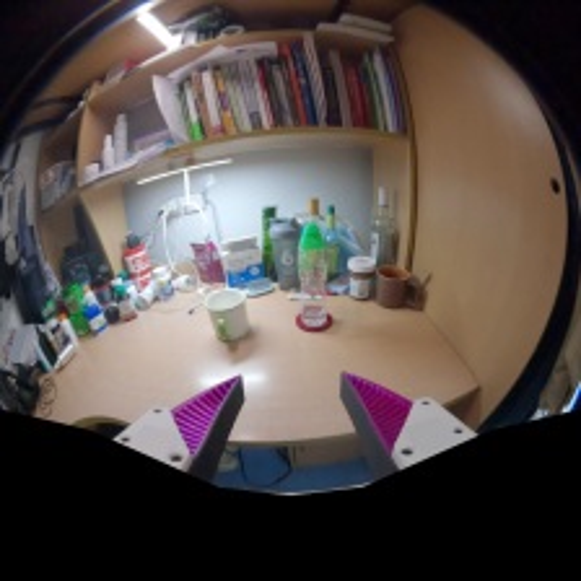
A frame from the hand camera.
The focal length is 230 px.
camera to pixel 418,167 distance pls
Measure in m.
0.462
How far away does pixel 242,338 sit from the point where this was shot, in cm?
51.5
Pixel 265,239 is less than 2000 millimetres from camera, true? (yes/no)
Yes.
